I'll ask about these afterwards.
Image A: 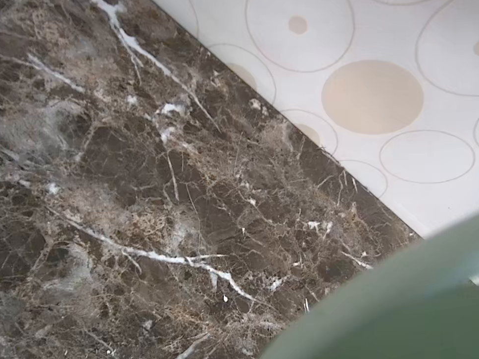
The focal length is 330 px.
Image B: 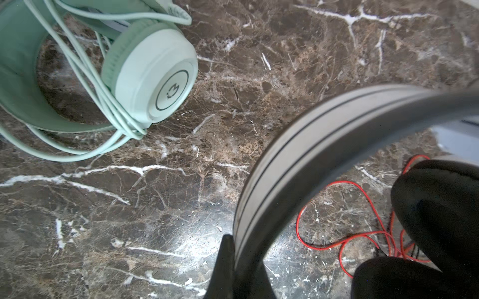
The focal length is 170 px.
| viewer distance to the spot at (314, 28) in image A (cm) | 32.4 |
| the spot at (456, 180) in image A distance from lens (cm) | 42.1 |
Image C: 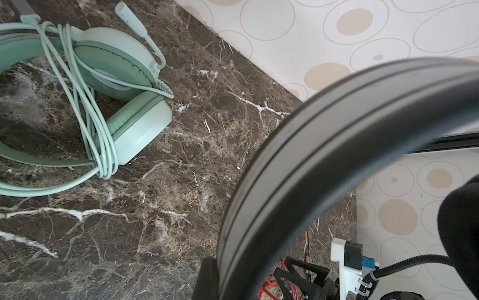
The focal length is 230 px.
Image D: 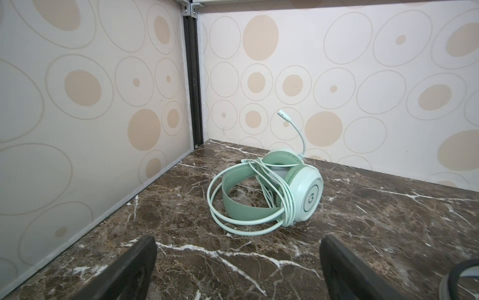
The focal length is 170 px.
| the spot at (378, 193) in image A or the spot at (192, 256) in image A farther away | spot at (378, 193) in image A |
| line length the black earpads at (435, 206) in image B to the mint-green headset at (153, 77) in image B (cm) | 22.0 |
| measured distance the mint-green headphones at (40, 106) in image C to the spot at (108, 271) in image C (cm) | 21.3 |
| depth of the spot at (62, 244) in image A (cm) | 27.6 |
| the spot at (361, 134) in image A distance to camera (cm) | 41.6 |
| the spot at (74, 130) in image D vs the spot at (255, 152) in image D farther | spot at (255, 152) in image D |
